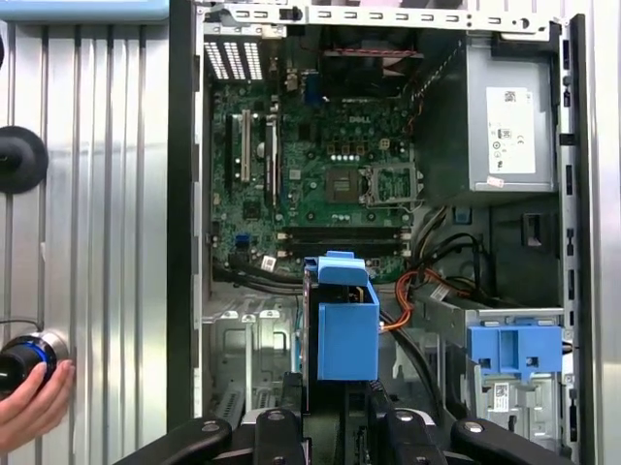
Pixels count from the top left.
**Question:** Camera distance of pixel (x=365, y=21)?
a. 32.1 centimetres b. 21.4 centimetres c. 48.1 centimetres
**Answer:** a.

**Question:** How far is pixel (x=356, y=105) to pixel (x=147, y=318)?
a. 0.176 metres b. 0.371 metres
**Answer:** b.

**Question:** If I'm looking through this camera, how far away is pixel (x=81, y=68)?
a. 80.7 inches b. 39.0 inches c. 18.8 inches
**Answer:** c.

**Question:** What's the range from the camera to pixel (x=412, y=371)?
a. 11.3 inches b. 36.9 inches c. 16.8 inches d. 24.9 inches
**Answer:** c.

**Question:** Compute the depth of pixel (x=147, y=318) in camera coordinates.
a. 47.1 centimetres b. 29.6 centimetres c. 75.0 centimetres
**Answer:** a.

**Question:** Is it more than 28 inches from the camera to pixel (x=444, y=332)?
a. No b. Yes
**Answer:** a.

